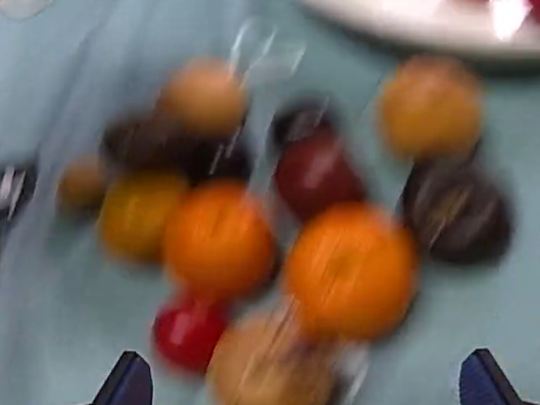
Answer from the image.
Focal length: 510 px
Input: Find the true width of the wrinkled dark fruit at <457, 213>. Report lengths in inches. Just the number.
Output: 1.7
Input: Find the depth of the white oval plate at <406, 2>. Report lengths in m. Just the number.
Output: 0.273
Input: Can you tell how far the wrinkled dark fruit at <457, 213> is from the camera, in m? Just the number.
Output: 0.183
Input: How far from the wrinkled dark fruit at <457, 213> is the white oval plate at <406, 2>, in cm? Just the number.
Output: 15.3
